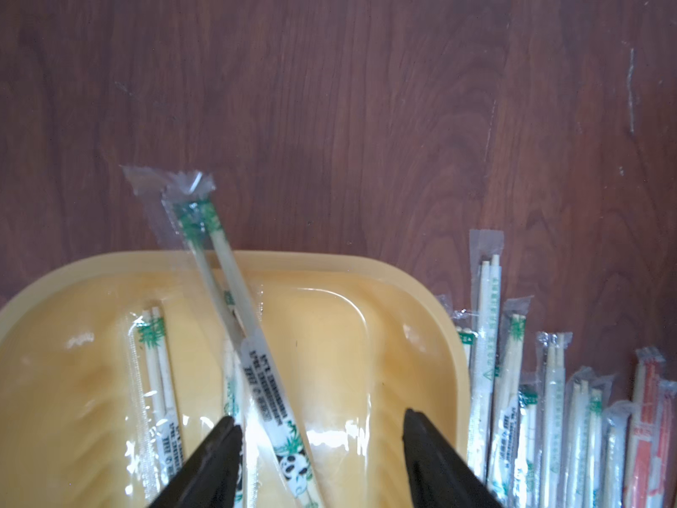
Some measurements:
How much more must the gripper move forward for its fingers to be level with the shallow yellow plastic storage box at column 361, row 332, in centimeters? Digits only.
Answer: 6.8
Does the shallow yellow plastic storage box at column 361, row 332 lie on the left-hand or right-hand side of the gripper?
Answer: right
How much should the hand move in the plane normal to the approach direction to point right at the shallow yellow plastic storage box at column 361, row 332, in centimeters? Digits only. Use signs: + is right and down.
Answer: (2.0, 2.4)
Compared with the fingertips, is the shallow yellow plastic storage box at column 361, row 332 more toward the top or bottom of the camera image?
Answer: top
